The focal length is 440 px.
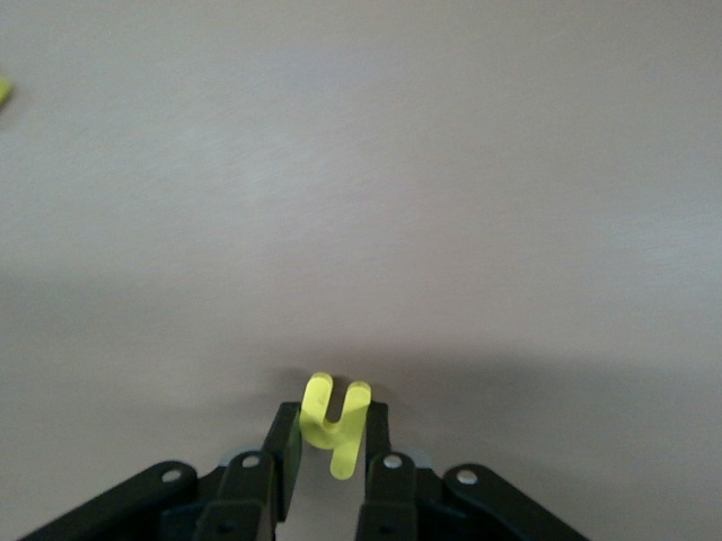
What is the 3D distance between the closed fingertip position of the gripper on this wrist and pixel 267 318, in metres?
0.05

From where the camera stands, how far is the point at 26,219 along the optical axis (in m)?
0.18

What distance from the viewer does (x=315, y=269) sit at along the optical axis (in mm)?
174

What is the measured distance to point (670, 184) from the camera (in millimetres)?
170

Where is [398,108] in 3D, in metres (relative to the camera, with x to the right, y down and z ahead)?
(0.014, -0.065, 0.173)

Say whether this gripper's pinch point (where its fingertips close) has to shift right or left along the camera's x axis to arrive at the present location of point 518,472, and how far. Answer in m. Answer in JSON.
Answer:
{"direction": "right", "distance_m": 0.072}

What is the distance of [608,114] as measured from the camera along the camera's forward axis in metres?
0.17

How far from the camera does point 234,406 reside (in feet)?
0.57

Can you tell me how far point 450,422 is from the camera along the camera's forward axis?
173 millimetres

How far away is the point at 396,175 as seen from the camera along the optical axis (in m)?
0.17

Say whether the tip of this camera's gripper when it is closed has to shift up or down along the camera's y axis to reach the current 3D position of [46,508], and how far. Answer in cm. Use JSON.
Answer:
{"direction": "down", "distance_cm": 3.6}

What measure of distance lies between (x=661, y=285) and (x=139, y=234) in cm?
20.9

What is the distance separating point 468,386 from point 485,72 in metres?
0.12

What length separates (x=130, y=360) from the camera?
6.91 inches

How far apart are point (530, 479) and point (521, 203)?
0.360 ft

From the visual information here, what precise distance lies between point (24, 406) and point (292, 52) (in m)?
0.18

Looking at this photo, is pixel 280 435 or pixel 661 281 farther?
pixel 661 281

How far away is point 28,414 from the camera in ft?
0.58

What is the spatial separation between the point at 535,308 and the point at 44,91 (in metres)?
0.22

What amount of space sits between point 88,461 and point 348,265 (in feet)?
0.43

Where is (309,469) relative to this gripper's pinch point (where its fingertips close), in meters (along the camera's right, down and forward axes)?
(-0.011, 0.019, 0.010)

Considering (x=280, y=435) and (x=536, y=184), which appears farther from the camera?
(x=536, y=184)

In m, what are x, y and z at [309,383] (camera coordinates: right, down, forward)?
(-0.019, 0.040, 0.157)

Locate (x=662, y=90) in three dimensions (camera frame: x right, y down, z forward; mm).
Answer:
(118, -72, 171)
